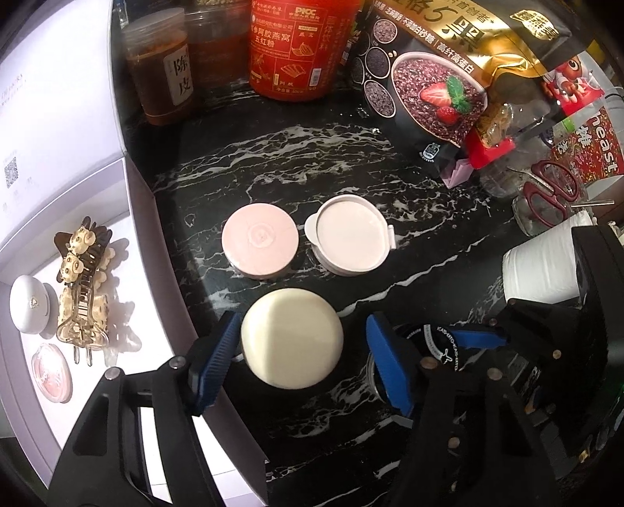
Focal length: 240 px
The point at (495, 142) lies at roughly 16 cm from the camera.
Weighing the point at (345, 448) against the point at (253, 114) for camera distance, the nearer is the point at (345, 448).
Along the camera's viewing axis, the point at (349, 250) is 16 cm out.
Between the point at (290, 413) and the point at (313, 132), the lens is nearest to the point at (290, 413).
